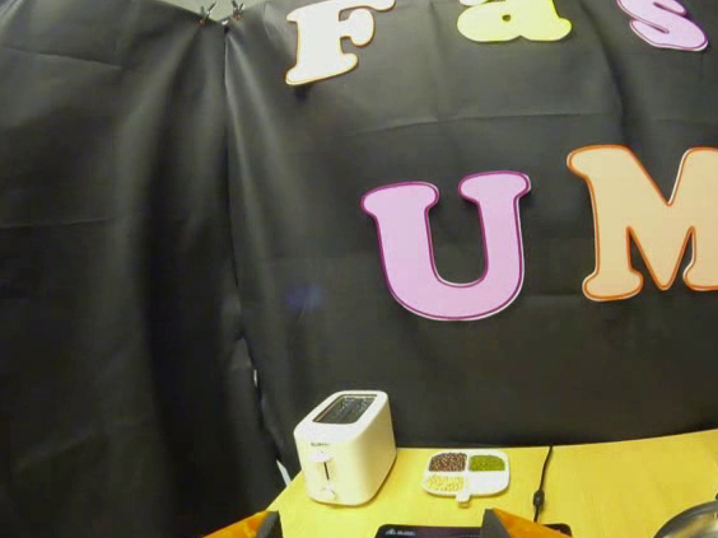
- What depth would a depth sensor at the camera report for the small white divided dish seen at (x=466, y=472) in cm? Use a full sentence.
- Seen from the camera, the small white divided dish seen at (x=466, y=472) lies at a depth of 61.8 centimeters.
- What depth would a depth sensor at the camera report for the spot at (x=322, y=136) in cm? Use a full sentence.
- Seen from the camera, the spot at (x=322, y=136) lies at a depth of 82.5 centimeters.
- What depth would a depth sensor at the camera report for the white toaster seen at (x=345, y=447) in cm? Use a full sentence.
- Seen from the camera, the white toaster seen at (x=345, y=447) lies at a depth of 56.9 centimeters.
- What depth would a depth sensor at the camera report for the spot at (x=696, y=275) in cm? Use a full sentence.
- Seen from the camera, the spot at (x=696, y=275) lies at a depth of 54.9 centimeters.
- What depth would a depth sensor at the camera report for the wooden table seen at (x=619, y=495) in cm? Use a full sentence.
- Seen from the camera, the wooden table seen at (x=619, y=495) lies at a depth of 45.6 centimeters.
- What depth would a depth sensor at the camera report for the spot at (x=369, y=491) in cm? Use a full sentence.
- Seen from the camera, the spot at (x=369, y=491) lies at a depth of 57.5 centimeters.
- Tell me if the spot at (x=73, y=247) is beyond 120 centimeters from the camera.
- No
